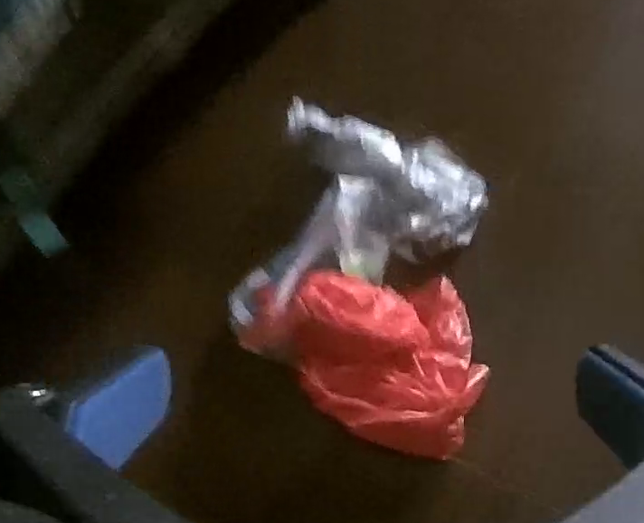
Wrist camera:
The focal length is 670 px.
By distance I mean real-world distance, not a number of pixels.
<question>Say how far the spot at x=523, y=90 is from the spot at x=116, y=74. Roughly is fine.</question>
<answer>26 cm</answer>
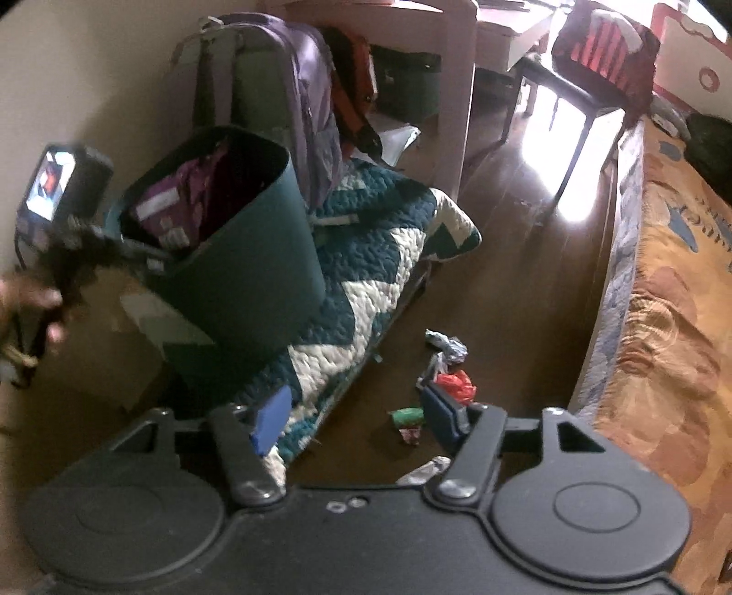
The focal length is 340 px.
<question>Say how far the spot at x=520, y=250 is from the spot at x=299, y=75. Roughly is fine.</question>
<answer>88 cm</answer>
